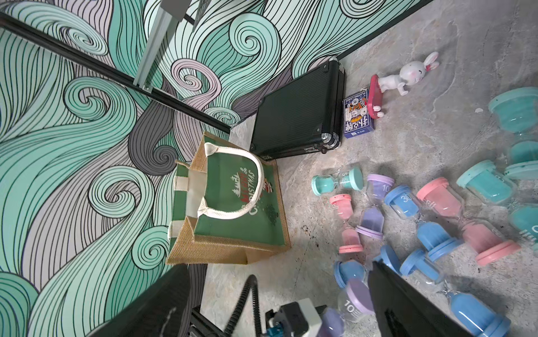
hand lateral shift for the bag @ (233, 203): left by 3.5 inches
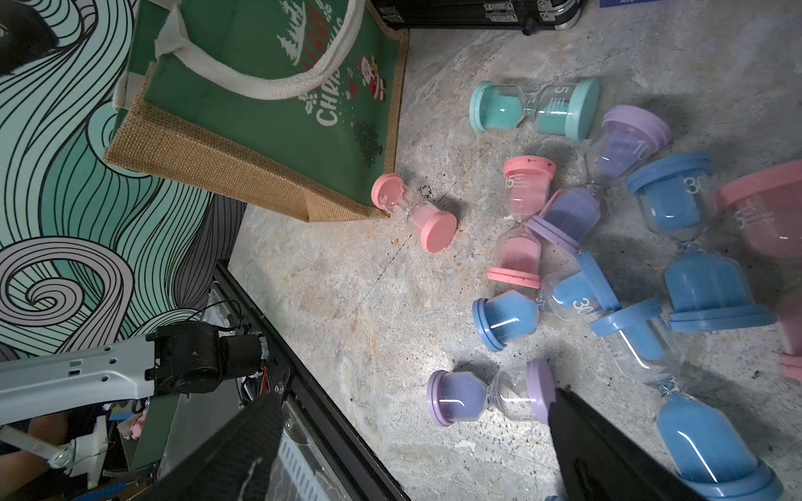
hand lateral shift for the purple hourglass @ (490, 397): right by 2.7 inches
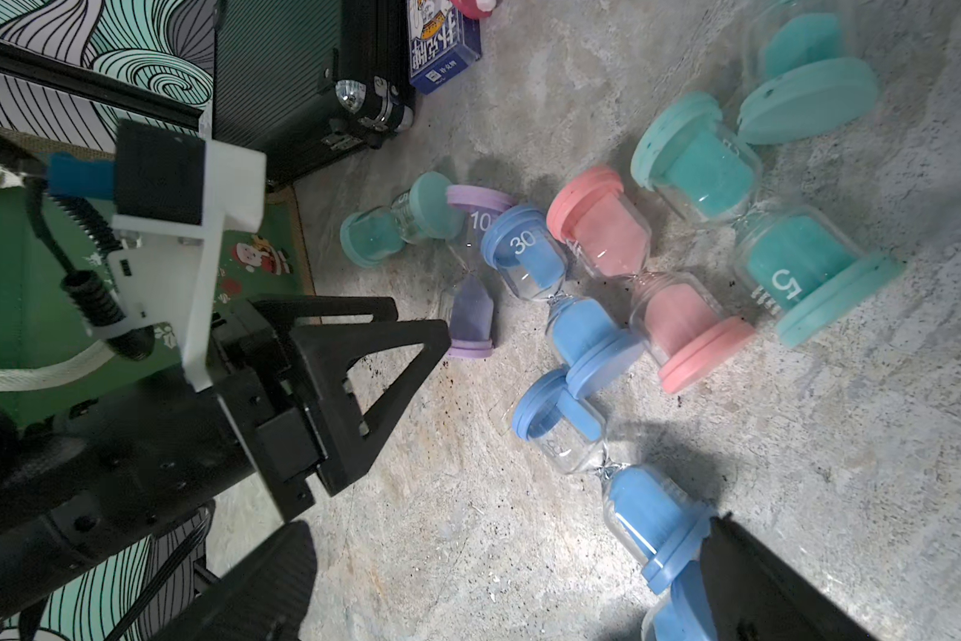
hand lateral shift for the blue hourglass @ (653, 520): right by 2.7 inches
